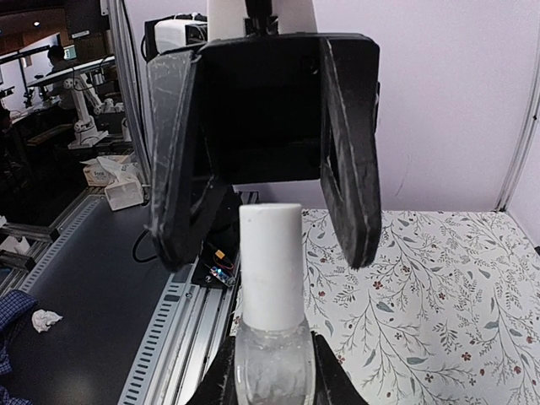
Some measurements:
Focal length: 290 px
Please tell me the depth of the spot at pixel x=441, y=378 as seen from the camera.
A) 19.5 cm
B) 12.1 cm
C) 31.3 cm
C
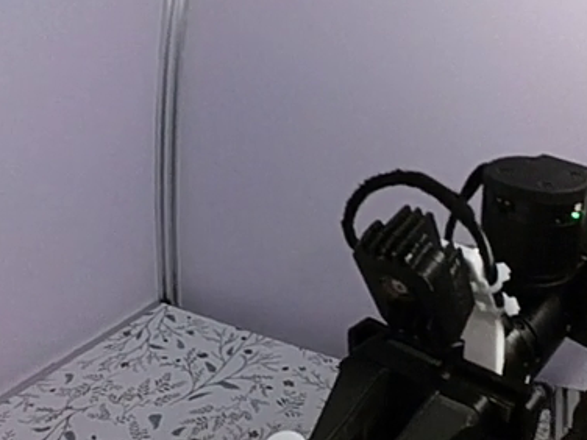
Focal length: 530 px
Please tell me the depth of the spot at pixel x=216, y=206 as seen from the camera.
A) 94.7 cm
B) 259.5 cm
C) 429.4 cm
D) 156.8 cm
A
